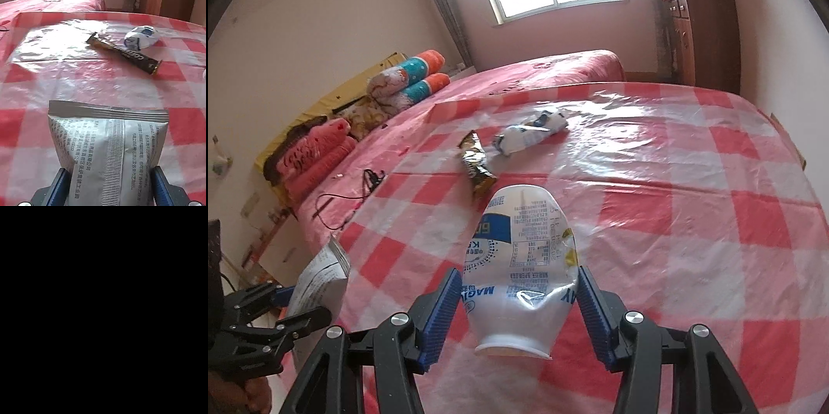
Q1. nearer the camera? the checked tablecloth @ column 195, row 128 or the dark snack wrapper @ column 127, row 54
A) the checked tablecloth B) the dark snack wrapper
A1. A

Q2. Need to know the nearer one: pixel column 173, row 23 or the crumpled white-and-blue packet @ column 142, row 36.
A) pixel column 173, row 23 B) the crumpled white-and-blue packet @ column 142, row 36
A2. B

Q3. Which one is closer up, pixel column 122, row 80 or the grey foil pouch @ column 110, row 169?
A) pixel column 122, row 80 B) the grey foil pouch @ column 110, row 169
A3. B

